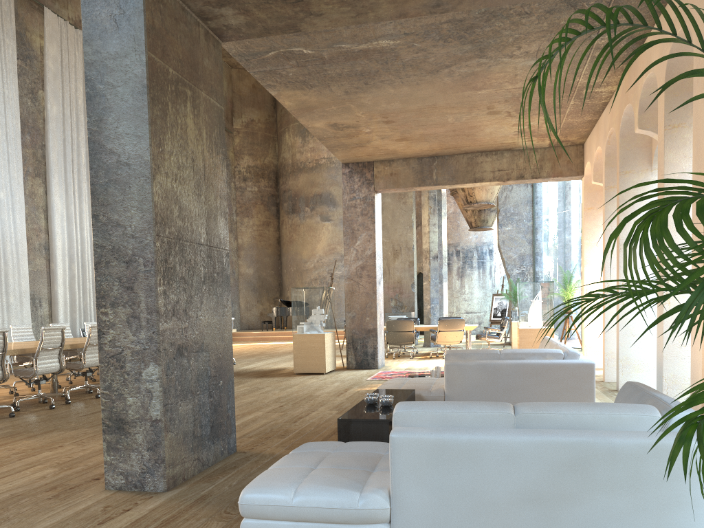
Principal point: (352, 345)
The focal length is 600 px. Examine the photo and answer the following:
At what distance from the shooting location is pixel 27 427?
624cm

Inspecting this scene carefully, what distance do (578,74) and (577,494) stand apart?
20.9 feet

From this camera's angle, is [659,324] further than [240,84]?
No

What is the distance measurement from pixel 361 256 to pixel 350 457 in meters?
8.45

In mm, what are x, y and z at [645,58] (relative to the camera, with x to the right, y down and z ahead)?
(3059, -3000, 6303)

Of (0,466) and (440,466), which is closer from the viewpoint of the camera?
(440,466)

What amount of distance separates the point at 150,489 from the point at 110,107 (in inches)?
95.6

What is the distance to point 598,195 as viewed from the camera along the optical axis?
408 inches

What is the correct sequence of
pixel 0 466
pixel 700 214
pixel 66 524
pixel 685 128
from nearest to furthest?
pixel 700 214 → pixel 66 524 → pixel 0 466 → pixel 685 128

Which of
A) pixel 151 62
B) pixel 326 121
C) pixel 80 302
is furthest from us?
pixel 80 302

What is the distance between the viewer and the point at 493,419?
2564 millimetres

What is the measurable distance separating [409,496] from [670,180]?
1.54 m

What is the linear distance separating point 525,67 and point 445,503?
19.8 ft

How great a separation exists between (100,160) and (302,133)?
22.8 metres

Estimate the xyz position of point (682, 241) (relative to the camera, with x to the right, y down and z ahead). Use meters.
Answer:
(3.11, -0.98, 5.69)

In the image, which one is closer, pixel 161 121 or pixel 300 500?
pixel 300 500

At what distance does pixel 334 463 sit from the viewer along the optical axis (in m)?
3.04

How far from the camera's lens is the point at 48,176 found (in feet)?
48.8

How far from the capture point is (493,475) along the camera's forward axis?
8.07ft

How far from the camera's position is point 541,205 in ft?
80.1

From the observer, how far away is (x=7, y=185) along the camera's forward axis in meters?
13.5

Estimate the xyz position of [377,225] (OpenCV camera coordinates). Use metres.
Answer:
(0.47, -2.26, 11.37)

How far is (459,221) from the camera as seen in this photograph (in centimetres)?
2392
